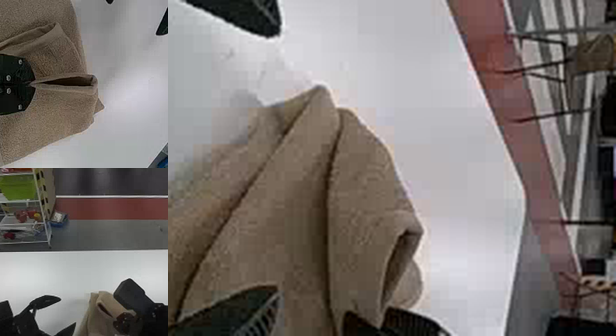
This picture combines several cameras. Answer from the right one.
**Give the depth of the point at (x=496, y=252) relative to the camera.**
I'd estimate 76.1 centimetres.

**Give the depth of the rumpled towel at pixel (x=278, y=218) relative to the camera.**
I'd estimate 31.0 centimetres.

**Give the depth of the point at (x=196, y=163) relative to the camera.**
I'd estimate 29.7 centimetres.

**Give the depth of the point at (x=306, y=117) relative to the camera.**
I'd estimate 33.9 centimetres.

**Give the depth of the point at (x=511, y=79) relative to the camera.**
I'd estimate 368.8 centimetres.

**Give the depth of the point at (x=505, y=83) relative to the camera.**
I'd estimate 354.7 centimetres.

